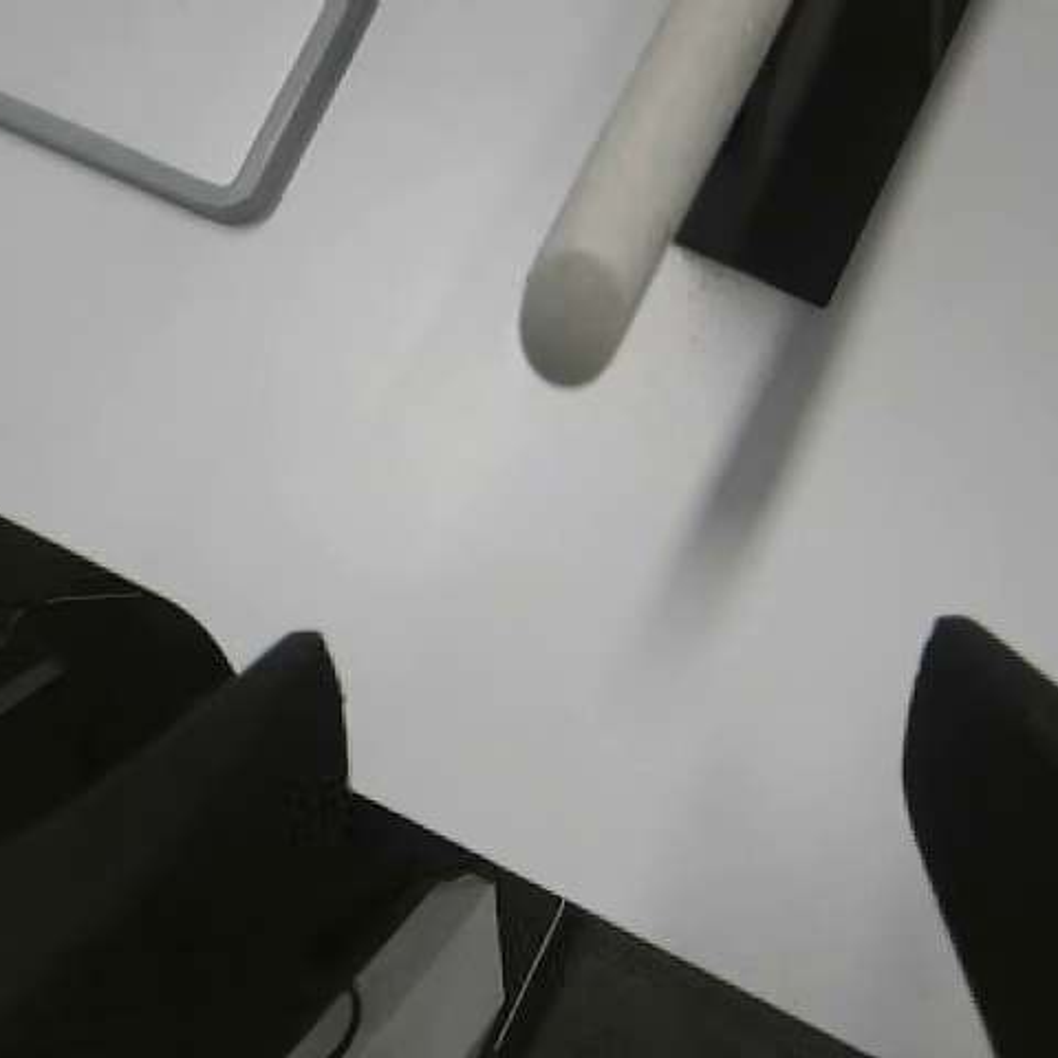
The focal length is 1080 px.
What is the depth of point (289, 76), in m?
0.327
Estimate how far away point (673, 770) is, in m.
0.307
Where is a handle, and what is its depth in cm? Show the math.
Position in the image: (651, 155)
Opposite edges: (591, 150), (691, 201)
Span in the image = sqrt((691 - 591)^2 + (201 - 150)^2) = 112 px
True span ≈ 1.9 cm
Distance from the camera = focal length * true span / span in the image = 1080 * 1.9 / 112 = 18.3 cm
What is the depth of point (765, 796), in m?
0.306
